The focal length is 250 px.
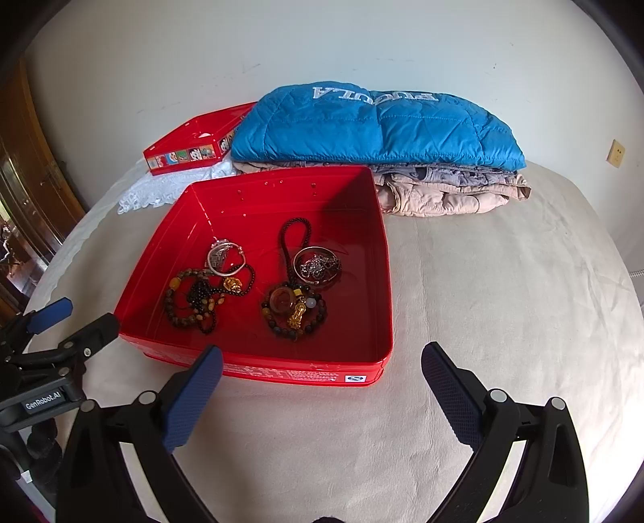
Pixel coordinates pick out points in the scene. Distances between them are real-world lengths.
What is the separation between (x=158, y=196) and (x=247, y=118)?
0.233m

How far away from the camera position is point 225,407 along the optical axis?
0.603 feet

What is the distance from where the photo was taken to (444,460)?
139mm

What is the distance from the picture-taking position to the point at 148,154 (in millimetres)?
415

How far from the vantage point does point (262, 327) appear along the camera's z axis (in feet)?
0.762

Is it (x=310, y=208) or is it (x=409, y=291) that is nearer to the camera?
(x=409, y=291)

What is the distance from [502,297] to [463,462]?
178 millimetres

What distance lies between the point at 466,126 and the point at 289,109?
27.6 centimetres

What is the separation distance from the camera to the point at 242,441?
16.5 cm

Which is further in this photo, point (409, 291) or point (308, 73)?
point (308, 73)

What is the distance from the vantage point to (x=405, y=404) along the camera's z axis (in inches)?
6.89

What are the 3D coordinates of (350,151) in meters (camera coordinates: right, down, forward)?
(0.040, -0.169, 0.309)

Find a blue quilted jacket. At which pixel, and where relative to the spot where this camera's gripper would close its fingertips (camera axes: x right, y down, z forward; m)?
(374, 125), offset (0.074, -0.246, 0.168)

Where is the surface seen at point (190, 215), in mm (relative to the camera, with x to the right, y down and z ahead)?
(-182, -82, 304)

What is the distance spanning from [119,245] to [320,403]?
44.0cm

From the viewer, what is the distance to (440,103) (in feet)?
0.943

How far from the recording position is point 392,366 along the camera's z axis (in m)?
0.197

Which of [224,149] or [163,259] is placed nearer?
[163,259]
